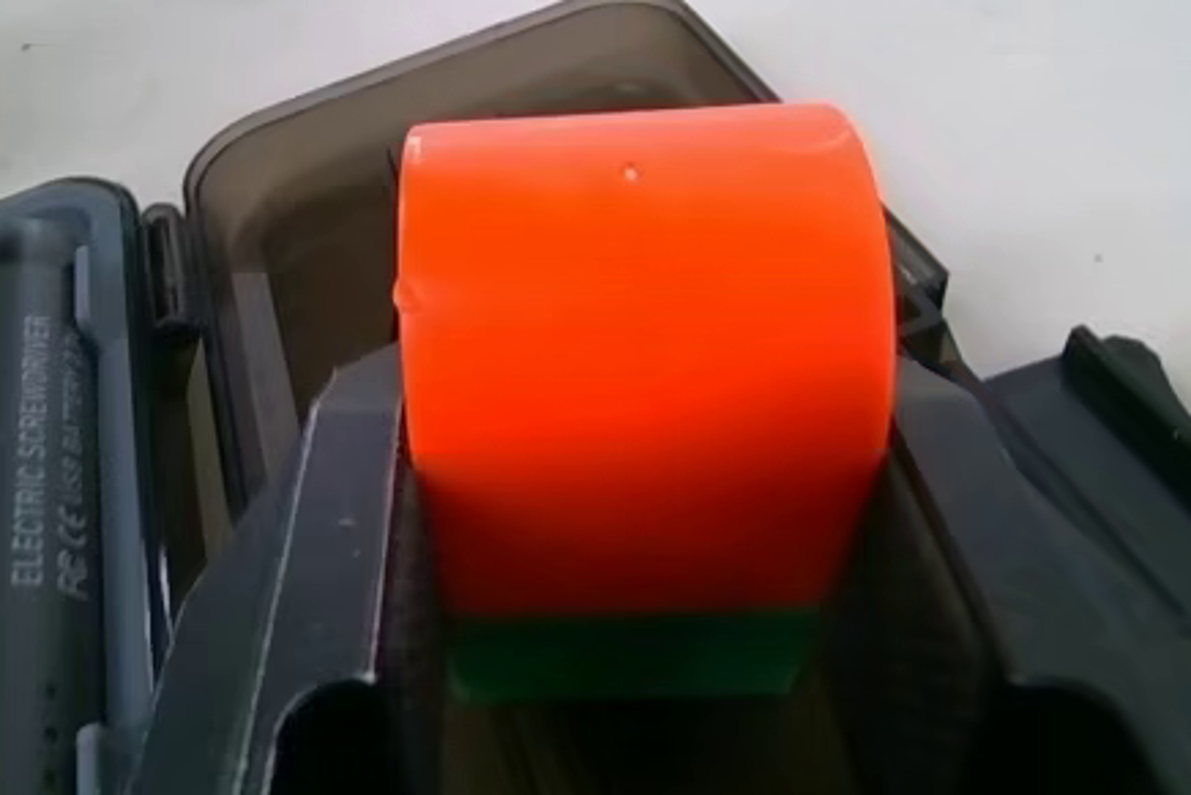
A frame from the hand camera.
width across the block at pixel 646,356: 31mm
